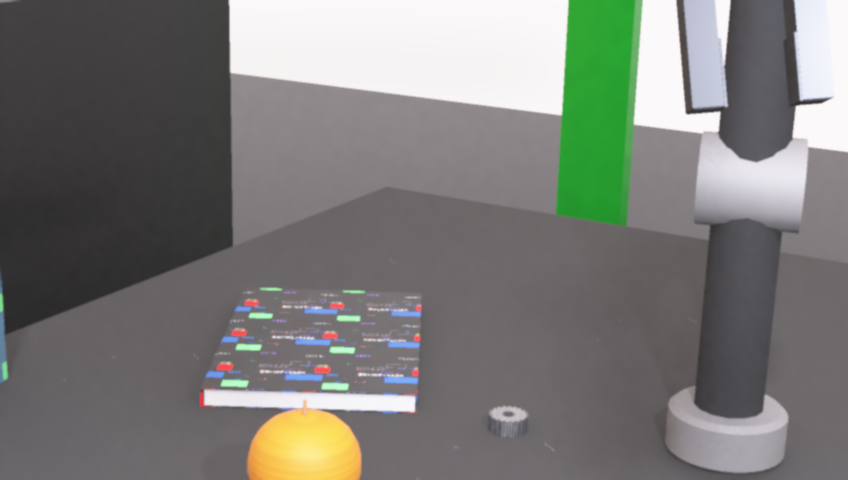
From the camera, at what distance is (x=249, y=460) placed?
0.80 metres

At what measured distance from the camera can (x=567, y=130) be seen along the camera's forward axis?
2152 millimetres

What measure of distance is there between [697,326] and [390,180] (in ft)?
10.55

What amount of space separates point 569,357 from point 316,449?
1.154ft

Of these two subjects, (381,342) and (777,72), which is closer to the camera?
(777,72)

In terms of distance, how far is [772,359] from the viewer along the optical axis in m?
1.09

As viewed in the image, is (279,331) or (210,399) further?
(279,331)

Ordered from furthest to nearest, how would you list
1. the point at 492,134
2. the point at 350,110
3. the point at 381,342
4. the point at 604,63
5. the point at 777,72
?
1. the point at 350,110
2. the point at 492,134
3. the point at 604,63
4. the point at 381,342
5. the point at 777,72

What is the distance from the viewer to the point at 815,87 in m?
0.45

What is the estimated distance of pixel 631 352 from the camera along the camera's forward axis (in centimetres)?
109.7

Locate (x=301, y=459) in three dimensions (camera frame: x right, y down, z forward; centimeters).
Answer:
(-7.2, 12.8, 77.9)

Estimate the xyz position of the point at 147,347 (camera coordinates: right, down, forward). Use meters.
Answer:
(-0.223, 0.087, 1.078)

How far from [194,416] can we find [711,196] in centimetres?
39.3

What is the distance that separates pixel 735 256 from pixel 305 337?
368 mm

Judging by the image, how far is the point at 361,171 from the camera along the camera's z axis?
4.46 meters

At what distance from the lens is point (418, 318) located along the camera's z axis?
1.12 meters

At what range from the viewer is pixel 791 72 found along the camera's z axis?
0.46 metres
